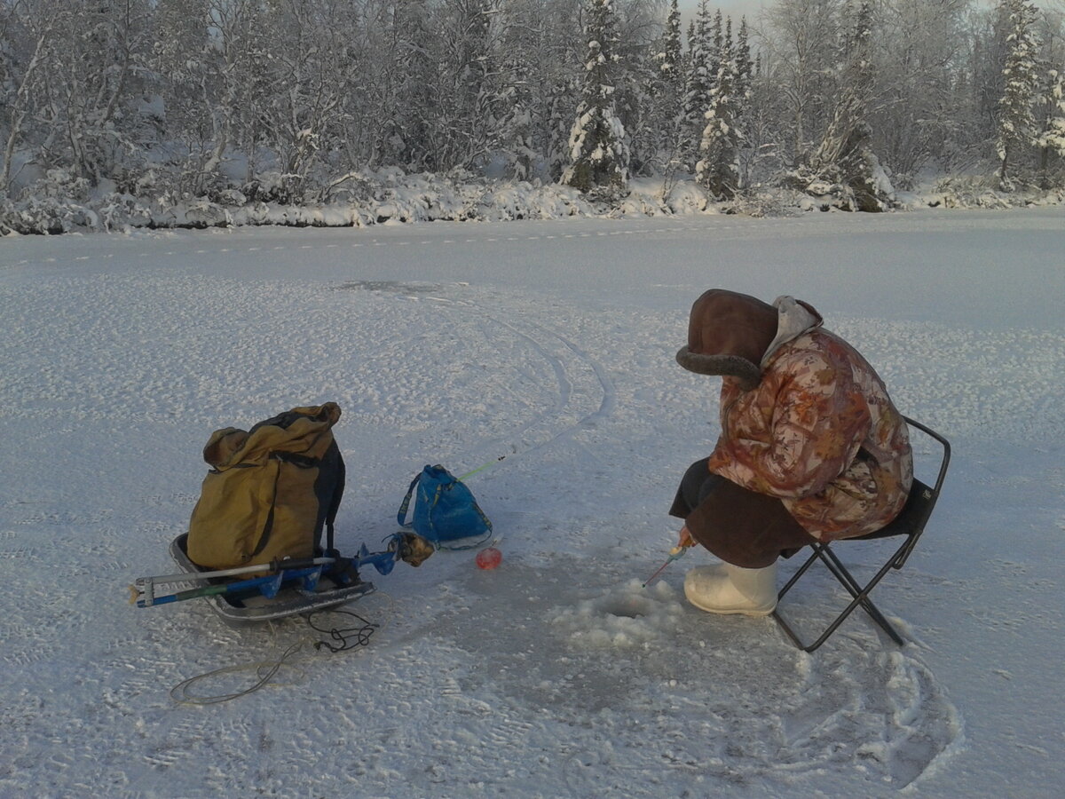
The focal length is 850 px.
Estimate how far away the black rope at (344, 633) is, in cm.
286.5
